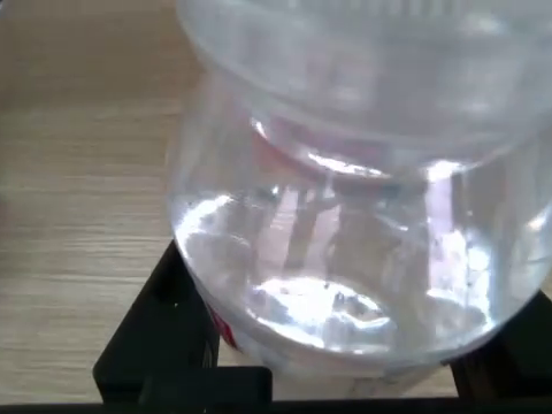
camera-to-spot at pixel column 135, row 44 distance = 31.1cm
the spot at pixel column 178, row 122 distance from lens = 28.1cm
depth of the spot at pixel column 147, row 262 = 24.3cm
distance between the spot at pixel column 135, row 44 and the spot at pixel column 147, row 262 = 18.7cm
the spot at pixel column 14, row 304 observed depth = 24.1cm
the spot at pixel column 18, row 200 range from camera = 27.1cm
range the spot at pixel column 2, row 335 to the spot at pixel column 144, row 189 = 12.4cm
